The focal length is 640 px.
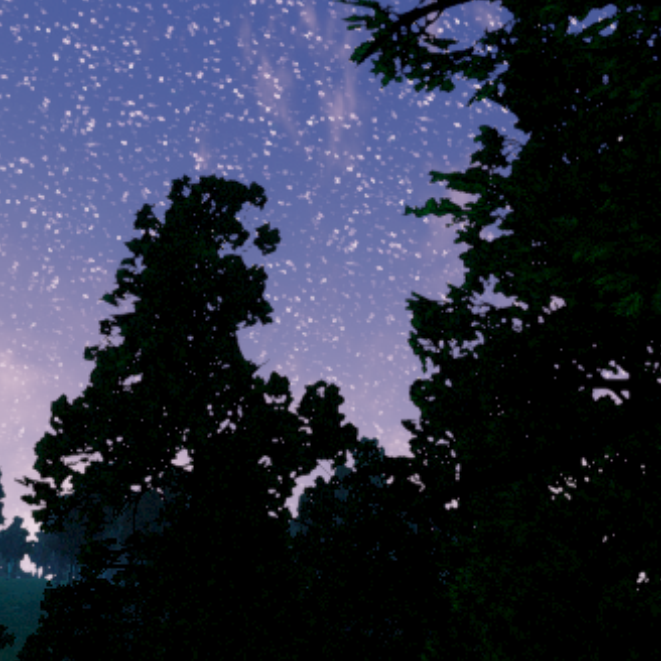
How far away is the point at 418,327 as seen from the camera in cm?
1396

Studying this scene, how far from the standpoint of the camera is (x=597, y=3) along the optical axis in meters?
8.73

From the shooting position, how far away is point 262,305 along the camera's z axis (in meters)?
46.5

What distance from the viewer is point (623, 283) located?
6197mm

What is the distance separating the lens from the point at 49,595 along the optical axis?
5574 cm

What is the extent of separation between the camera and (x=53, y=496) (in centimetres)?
3380

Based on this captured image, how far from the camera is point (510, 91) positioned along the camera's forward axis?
67.5 feet

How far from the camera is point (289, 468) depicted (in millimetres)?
36906

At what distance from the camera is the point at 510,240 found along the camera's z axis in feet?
63.2
